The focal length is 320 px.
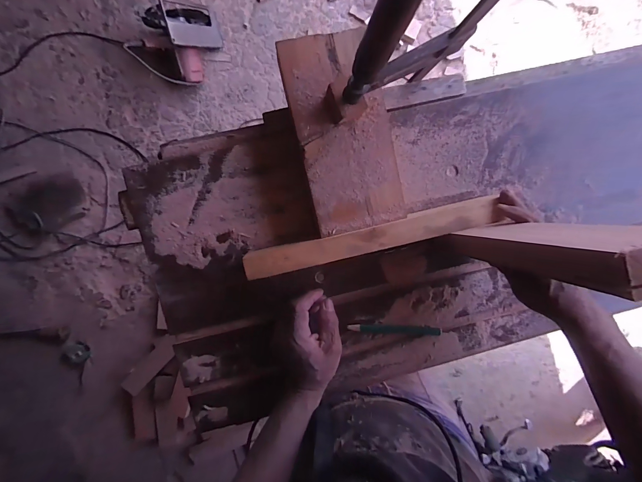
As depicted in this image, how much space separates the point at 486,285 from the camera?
49.4cm

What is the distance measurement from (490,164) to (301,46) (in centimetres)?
32.0

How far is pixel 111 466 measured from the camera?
48.32 inches

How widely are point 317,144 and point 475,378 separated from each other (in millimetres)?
1396

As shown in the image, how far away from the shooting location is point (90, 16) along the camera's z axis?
113.6 centimetres

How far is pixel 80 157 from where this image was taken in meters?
1.153

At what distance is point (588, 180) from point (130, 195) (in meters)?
0.680

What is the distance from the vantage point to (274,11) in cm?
119.4

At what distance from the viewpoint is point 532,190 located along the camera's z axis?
48.8cm

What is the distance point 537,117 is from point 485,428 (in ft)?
3.881

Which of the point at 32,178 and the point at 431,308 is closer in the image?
the point at 431,308

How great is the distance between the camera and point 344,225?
0.411m

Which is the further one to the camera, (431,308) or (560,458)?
(560,458)

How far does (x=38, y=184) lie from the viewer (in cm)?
113.3

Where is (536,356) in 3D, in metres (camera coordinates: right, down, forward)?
(0.927, 0.495, 1.363)

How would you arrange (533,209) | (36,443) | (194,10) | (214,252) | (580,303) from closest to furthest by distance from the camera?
1. (580,303)
2. (214,252)
3. (533,209)
4. (194,10)
5. (36,443)

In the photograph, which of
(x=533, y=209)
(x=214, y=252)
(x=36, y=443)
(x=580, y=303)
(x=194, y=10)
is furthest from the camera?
(x=36, y=443)

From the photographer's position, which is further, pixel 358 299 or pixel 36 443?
pixel 36 443

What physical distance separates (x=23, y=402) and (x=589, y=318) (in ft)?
5.838

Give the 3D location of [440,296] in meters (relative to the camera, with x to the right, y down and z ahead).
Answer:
(0.184, 0.084, 0.486)

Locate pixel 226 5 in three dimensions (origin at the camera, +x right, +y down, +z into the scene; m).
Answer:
(-0.350, -0.866, 1.166)

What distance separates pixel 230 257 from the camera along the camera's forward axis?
44.7cm

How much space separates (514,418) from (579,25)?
68.86 inches
